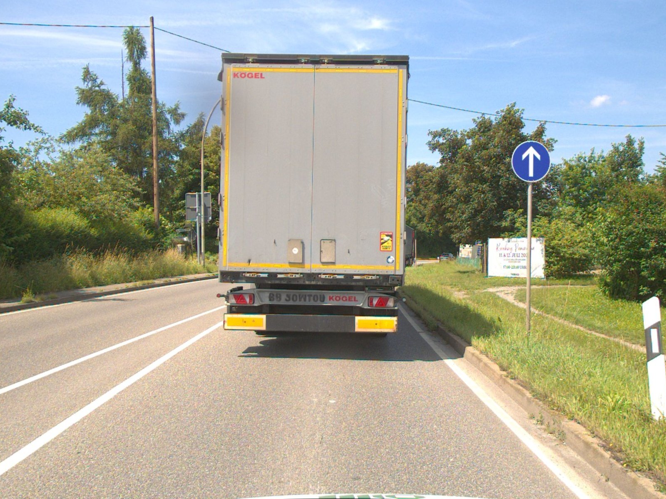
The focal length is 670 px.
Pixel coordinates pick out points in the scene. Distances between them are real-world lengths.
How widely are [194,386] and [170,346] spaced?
3011mm

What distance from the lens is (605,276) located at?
861 inches

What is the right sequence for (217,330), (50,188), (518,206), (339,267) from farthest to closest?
(518,206)
(50,188)
(217,330)
(339,267)

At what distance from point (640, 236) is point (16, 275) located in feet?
55.6

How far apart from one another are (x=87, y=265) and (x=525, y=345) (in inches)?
682

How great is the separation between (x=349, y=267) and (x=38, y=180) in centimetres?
1591

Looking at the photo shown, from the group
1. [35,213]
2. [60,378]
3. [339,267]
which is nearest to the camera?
[60,378]

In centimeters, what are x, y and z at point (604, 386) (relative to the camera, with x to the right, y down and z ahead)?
(251, 121, 621)

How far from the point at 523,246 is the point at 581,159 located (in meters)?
39.4

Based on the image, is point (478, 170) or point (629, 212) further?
point (478, 170)

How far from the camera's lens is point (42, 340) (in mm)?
10596

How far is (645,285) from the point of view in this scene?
746 inches

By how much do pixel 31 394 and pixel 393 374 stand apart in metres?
4.10

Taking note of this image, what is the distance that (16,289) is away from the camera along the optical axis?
701 inches

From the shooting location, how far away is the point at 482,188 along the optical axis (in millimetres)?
35084

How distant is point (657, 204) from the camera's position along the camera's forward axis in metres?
18.2

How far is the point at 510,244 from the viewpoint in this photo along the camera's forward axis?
31.7m

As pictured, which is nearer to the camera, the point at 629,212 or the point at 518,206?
the point at 629,212

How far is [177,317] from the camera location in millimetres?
14433

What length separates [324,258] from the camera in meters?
9.26

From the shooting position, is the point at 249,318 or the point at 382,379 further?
the point at 249,318

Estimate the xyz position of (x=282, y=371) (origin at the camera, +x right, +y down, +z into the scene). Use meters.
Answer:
(-0.63, 1.45, 8.36)

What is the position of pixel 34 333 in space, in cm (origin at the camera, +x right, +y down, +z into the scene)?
(-509, 136, 1150)
